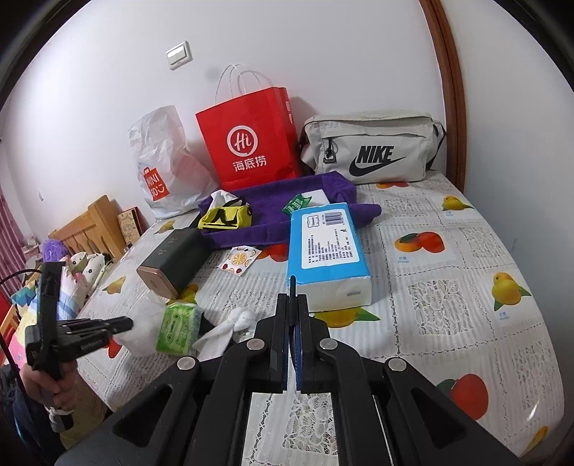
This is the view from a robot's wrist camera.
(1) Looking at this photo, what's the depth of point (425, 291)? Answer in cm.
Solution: 23.6cm.
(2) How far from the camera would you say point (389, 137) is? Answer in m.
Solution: 0.445m.
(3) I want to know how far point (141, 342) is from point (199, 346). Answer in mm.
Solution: 89mm.
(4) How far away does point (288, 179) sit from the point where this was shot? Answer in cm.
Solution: 53.8cm.
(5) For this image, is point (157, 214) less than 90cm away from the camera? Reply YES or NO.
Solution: YES.
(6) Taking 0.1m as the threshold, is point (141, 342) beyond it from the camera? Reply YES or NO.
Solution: YES.
